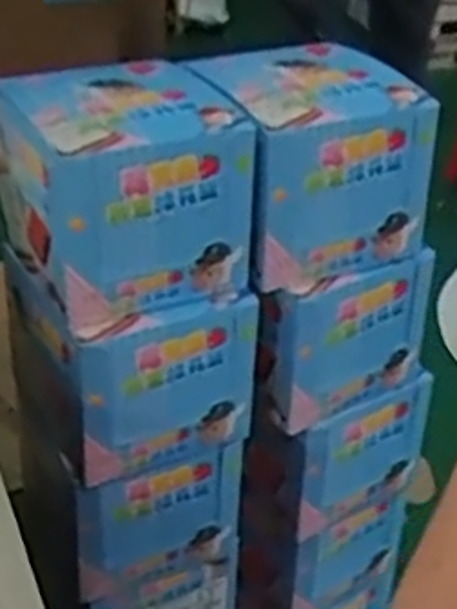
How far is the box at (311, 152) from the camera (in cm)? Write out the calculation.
Endpoints: (186, 62), (418, 249)
True size ≈ 23.5 cm
Apparent size = sqrt((418 - 186)^2 + (249 - 62)^2) = 298 px
Focal length ≈ 1030 px
Distance from the camera = focal length * true size / apparent size = 1030 * 23.5 / 298 = 81.2 cm
